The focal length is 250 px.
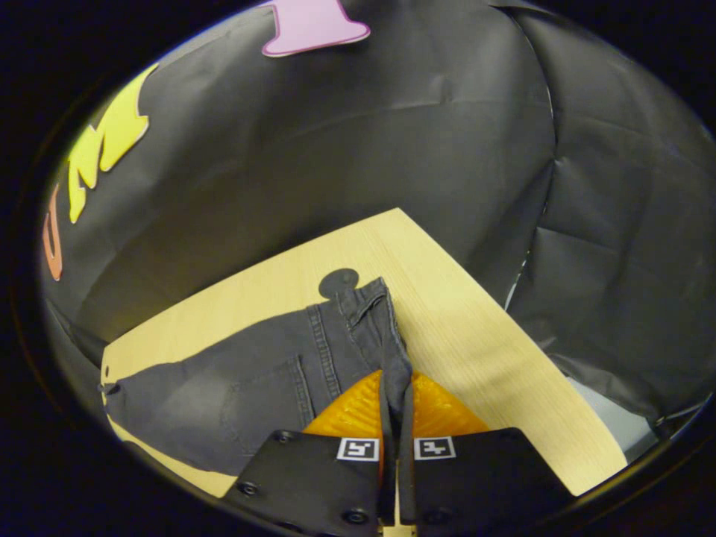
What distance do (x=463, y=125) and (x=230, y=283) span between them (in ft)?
1.799

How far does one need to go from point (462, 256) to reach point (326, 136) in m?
0.405

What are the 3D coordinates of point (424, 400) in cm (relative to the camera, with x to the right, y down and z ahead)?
(3.1, 7.4, 9.8)

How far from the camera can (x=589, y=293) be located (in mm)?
453

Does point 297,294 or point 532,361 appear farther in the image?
point 297,294

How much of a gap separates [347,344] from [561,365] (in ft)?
3.139

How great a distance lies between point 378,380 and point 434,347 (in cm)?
8.5

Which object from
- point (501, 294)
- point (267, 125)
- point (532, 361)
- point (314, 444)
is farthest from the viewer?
point (501, 294)

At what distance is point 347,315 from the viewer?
0.240 m

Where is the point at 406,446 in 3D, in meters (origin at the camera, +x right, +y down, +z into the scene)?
(0.015, 0.075, 0.064)

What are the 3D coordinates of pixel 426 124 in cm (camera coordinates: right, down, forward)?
(11.0, -29.7, 34.4)

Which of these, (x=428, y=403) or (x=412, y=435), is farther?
(x=428, y=403)

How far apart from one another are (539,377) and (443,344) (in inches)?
3.61

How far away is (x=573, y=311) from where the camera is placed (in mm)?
531

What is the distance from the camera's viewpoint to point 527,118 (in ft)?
1.023

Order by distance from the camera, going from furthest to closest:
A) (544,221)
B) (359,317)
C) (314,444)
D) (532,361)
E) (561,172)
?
(544,221)
(561,172)
(359,317)
(532,361)
(314,444)

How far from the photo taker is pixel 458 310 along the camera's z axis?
0.693 ft

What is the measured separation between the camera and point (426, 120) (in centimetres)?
33.9

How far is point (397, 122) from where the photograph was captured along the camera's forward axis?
33.8cm

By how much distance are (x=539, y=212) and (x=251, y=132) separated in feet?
2.265

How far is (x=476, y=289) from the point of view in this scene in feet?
0.735

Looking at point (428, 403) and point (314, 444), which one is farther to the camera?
point (428, 403)

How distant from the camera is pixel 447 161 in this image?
39.1 centimetres
